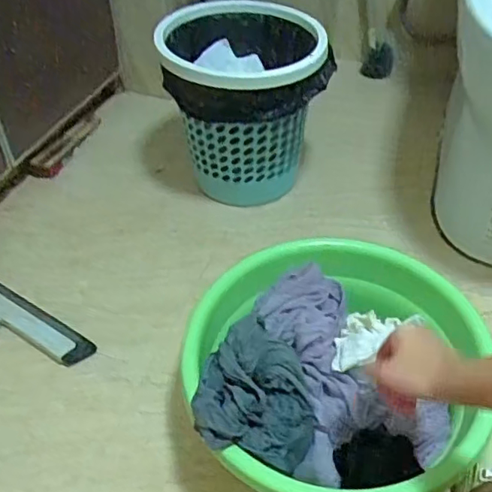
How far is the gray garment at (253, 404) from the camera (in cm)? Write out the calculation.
Edge pixels: (258, 319), (212, 448)
Real size ≈ 15.1 cm
Apparent size = √((258 - 212)² + (448 - 319)²) = 137 px
Focal length ≈ 570 px
Depth = focal length × real size / apparent size = 570 × 15.1 / 137 = 62.8 cm
